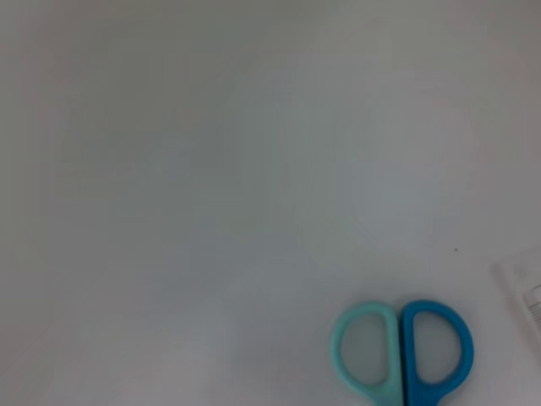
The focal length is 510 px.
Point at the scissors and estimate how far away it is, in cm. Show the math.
Pixel: (418, 392)
Endpoints: (331, 353), (473, 353)
Apparent size = 473 − 331 = 142 px
Actual size ≈ 5.3 cm
Depth = focal length × actual size / apparent size = 510 × 5.3 / 142 = 19.0 cm
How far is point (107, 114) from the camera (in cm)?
22.5
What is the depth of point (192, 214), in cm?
21.4
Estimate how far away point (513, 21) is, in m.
0.22
